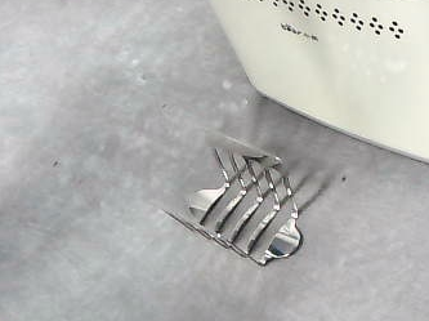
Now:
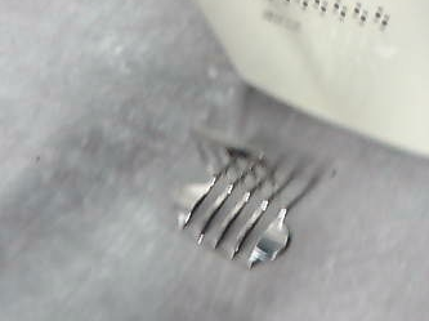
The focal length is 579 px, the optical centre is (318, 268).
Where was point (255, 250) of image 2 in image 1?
[268, 250]
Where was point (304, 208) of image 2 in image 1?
[315, 211]
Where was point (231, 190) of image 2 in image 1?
[244, 194]
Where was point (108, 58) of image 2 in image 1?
[125, 70]
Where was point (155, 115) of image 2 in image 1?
[171, 123]
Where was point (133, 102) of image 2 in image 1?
[150, 111]
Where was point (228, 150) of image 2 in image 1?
[243, 156]
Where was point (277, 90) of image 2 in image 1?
[291, 100]
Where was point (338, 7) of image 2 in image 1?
[354, 21]
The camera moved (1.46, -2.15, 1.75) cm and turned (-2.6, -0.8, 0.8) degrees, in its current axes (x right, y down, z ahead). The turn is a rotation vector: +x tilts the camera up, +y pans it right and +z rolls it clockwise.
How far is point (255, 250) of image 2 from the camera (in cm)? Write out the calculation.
In image 1: (268, 250)
Lens distortion: small
Corrected for the turn = (268, 250) rotated by (2.6, 0.8, -0.8) degrees = (276, 224)
Shift in y = 224 - 250 = -26 px
Pixels from centre = 224 - 268 = -44 px
Depth = (focal length * move down - pixels from centre * move ahead) / shift = (579 * (-2.15) - (-44) * 1.75) / (-26) = (-1244.85 - (-77)) / (-26) = -1167.85 / (-26) = 44.9 cm
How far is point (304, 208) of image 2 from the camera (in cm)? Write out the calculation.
In image 1: (315, 211)
Lens distortion: small
Corrected for the turn = (315, 211) rotated by (2.6, 0.8, -0.8) degrees = (322, 184)
Shift in y = 184 - 208 = -24 px
Pixels from centre = 184 - 268 = -84 px
Depth = (focal length * move down - pixels from centre * move ahead) / shift = (579 * (-2.15) - (-84) * 1.75) / (-24) = (-1244.85 - (-147)) / (-24) = -1097.85 / (-24) = 45.7 cm
